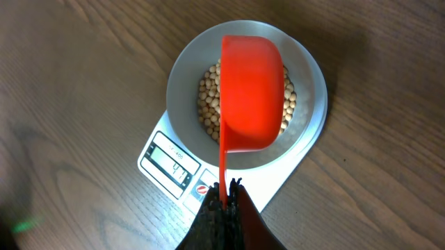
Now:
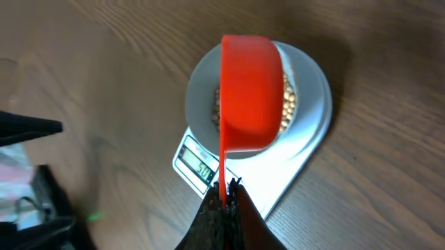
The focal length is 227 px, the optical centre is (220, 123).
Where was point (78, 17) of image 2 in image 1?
out of view
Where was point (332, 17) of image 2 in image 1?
[329, 9]
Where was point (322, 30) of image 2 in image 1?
[318, 21]
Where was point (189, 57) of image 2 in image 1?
[158, 35]
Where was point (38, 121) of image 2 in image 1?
moved
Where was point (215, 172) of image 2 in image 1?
[193, 174]
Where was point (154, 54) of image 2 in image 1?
[108, 25]
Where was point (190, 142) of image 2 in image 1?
[161, 139]
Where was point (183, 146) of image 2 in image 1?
[152, 143]
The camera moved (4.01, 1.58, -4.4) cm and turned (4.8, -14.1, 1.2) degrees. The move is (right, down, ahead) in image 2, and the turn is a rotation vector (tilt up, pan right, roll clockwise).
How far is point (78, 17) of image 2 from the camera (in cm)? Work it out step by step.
In image 1: out of view, so can't triangulate
Depth ≈ 56.8 cm
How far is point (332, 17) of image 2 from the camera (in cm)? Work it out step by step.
In image 1: (329, 9)
Lens distortion: small
With the camera's turn undone = (329, 9) rotated by (-4.8, 14.1, -1.2) degrees = (399, 12)
Parallax in x = 399 - 332 = 67 px
Pixels from centre = 399 - 220 = 179 px
Depth = (focal length · move right - pixels from centre · move ahead) / parallax = (227 · 4.01 - 179 · (-4.4)) / 67 = (910.27 - (-787.6)) / 67 = 1697.87 / 67 = 25.3 cm
